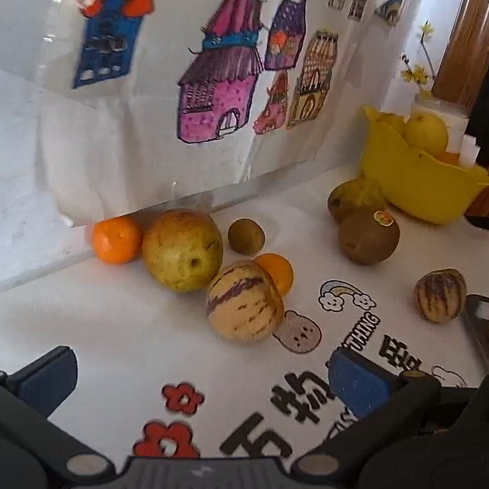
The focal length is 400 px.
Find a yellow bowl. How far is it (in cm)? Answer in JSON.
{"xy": [433, 191], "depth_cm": 42.2}
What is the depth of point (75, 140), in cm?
19.4
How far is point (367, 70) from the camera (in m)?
0.45
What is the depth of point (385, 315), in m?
0.29
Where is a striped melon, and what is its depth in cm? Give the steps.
Pixel: (245, 307)
Edge pixels: (224, 268), (260, 340)
Span in the image = √((260 - 224)² + (340 - 268)²) = 80 px
True span ≈ 4.5 cm
Distance from the camera = focal length · true span / span in the image = 400 · 4.5 / 80 = 22.5 cm
